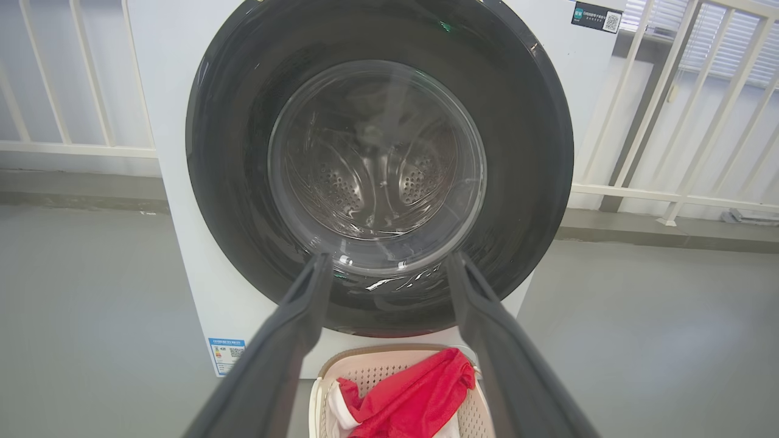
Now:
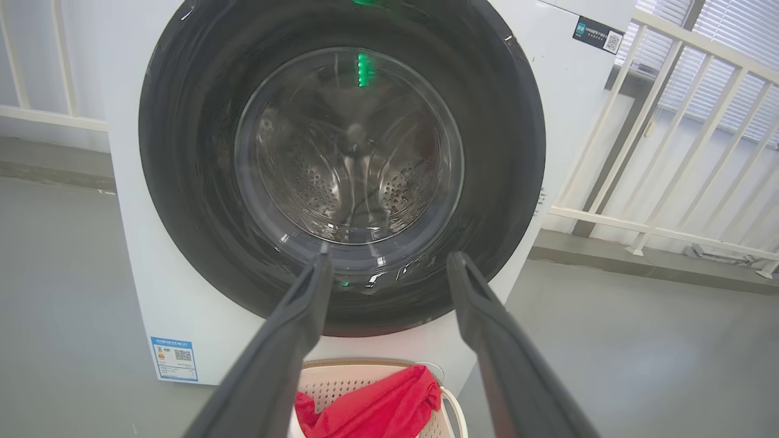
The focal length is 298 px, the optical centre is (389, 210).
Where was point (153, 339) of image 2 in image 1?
[210, 340]
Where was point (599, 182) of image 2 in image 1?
[623, 154]
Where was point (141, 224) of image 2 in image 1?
[191, 239]
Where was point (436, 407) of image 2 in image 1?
[471, 386]
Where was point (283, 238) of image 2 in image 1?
[313, 240]
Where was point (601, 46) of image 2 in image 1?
[601, 27]
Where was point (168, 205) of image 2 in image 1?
[214, 220]
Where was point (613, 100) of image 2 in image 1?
[630, 67]
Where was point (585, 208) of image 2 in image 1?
[611, 182]
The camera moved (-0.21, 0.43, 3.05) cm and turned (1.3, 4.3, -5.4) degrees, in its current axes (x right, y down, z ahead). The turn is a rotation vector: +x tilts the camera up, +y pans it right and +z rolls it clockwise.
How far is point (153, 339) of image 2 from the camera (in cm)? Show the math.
Same point in image 1: (210, 340)
Lens distortion: too large to triangulate
Depth by eye ≈ 47.0 cm
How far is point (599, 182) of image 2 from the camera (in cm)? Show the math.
Same point in image 1: (623, 154)
Lens distortion: small
With the camera's turn undone = (623, 154) rotated by (-1.3, -4.3, 5.4) degrees = (592, 184)
Disparity in x = 592 - 599 = -7 px, too small to triangulate
Depth by eye ≈ 145.3 cm
